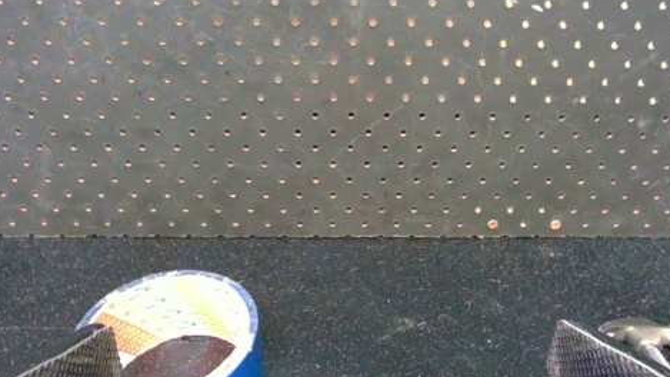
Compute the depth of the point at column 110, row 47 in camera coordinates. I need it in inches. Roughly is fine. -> 12 inches.
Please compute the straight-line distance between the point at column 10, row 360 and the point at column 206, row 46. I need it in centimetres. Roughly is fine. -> 23 centimetres.
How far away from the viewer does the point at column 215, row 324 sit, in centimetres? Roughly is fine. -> 29 centimetres.
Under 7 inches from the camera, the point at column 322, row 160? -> No.
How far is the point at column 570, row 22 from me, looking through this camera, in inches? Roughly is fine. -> 12 inches.
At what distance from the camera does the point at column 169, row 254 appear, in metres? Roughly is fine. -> 0.36 metres.
